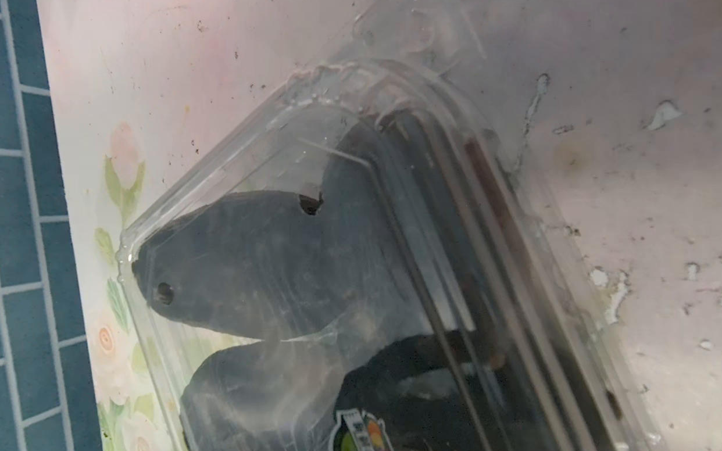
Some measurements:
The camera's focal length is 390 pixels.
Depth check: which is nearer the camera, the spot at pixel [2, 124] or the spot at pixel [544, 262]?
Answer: The spot at pixel [544, 262].
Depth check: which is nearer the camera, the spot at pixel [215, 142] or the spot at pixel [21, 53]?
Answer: The spot at pixel [215, 142].
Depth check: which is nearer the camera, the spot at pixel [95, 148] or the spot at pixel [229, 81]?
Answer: The spot at pixel [229, 81].
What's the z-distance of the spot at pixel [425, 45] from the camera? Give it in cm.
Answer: Around 17 cm.
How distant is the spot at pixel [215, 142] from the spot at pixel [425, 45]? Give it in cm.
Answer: Around 13 cm.
